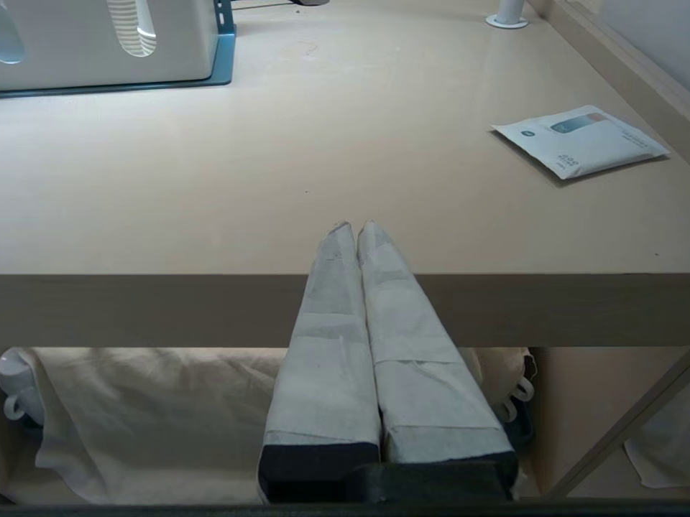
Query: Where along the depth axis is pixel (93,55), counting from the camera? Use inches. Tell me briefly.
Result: From the viewpoint of this photo, pixel (93,55) is 19.1 inches away.
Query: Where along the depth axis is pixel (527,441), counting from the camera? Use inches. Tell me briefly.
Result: From the viewpoint of this photo, pixel (527,441) is 28.5 inches away.
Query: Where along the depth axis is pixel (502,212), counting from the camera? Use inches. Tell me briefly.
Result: From the viewpoint of this photo, pixel (502,212) is 14.7 inches away.
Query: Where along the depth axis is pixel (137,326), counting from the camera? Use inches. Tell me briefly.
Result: From the viewpoint of this photo, pixel (137,326) is 14.0 inches away.
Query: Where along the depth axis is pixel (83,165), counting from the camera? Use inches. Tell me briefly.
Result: From the viewpoint of this photo, pixel (83,165) is 16.1 inches away.
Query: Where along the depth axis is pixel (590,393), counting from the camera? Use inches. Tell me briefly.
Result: From the viewpoint of this photo, pixel (590,393) is 22.6 inches away.
